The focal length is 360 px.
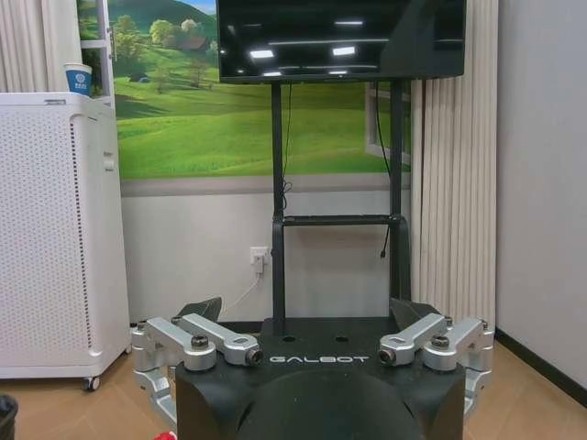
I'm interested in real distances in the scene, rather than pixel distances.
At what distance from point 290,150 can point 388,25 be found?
649 mm

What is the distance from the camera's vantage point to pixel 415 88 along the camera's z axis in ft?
5.059

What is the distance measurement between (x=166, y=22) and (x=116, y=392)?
5.126ft

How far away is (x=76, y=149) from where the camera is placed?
3.963 feet

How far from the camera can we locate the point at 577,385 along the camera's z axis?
1.195 m

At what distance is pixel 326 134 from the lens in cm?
167.7

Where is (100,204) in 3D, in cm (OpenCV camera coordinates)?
(-69.4, -6.4, 132.3)

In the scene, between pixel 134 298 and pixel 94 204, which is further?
pixel 134 298

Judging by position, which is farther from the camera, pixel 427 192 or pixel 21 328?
pixel 427 192

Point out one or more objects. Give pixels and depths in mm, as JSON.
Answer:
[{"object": "TV stand", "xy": [335, 220], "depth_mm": 1441}]

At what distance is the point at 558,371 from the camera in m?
1.274

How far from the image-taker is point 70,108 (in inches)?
46.69

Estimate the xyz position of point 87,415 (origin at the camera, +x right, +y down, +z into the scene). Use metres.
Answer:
(-0.658, 0.637, 1.169)

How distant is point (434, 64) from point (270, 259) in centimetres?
108.9

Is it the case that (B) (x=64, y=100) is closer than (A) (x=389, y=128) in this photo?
Yes

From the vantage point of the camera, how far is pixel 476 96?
4.976 ft

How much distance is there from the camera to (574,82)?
1.170 meters

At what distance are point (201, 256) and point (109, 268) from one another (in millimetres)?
448
